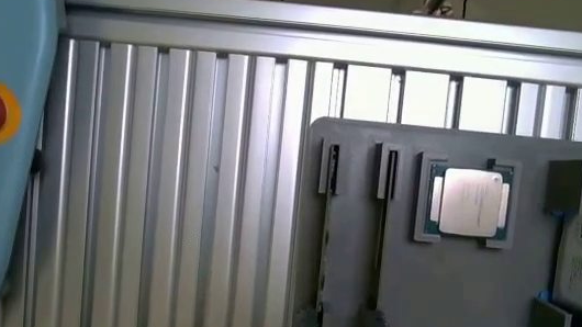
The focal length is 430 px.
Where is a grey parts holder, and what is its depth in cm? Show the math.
Location: (450, 293)
Edges: (296, 249), (552, 273)
Size in the image = √((552 - 296)² + (273 - 249)²) = 257 px
Real size ≈ 17.4 cm
Depth = focal length · real size / size in the image = 430 · 17.4 / 257 = 29.1 cm
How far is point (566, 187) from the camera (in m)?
0.266
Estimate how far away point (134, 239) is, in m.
0.299
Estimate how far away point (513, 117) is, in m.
0.297
